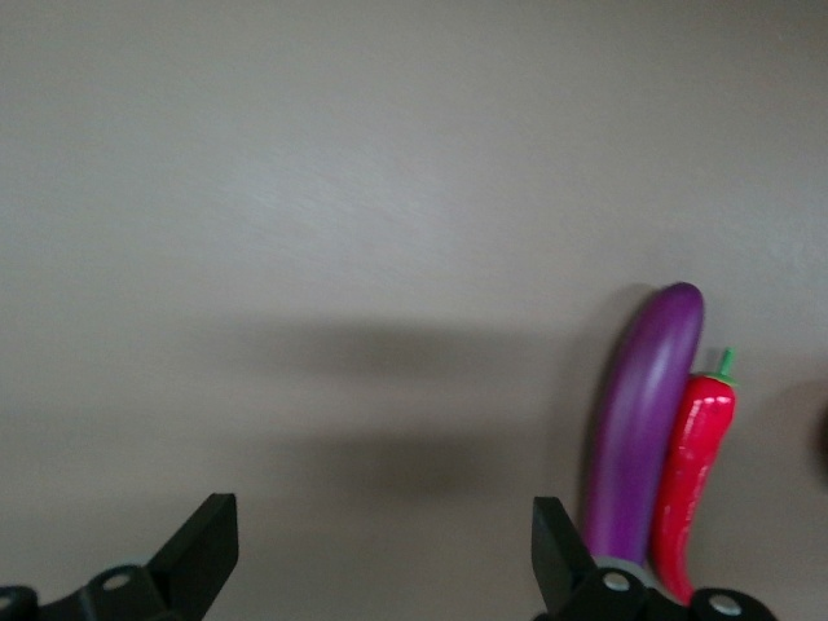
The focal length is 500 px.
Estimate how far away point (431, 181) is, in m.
0.287
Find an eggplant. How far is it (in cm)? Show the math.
Location: (656, 352)
Endpoints: (604, 555), (670, 286)
Size in the image = √((670 - 604)² + (555 - 286)²) = 277 px
Real size ≈ 16.2 cm
Distance from the camera = focal length × real size / size in the image = 500 × 16.2 / 277 = 29.2 cm
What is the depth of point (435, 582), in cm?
30.9
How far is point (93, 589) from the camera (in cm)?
10.1
